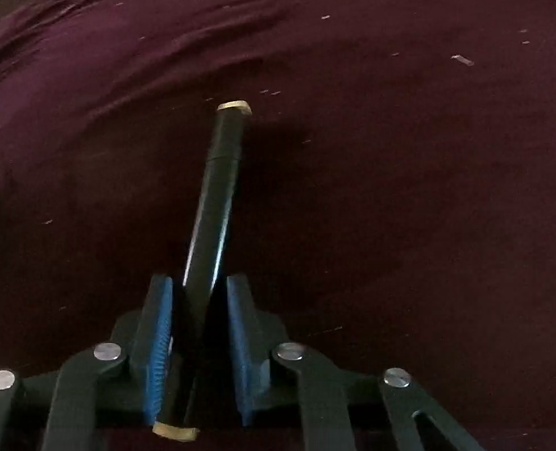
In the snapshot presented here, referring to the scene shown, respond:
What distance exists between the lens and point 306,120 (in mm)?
158

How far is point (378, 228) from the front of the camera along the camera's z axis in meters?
0.130

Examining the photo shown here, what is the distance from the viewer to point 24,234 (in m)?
0.150

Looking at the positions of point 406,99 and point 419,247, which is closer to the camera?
point 419,247

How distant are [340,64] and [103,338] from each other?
0.175 m

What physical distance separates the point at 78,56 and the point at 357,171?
238mm

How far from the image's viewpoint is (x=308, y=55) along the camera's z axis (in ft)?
0.589

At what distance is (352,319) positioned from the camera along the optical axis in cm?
11.7

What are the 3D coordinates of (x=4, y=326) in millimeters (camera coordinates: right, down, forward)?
(-127, 54, 125)

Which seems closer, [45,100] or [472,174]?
[472,174]

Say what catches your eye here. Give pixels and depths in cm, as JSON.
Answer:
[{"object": "black pen", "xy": [214, 211], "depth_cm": 12.5}, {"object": "maroon counter", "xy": [413, 176], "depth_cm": 13.8}]

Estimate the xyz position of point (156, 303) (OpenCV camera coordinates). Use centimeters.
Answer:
(-3.5, 2.3, 9.6)

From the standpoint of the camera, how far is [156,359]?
0.253 feet

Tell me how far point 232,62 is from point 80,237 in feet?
0.421

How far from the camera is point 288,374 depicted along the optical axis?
0.253 feet

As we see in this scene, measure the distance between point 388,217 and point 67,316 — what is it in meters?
0.138

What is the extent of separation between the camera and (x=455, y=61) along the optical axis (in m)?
0.165

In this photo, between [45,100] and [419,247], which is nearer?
[419,247]
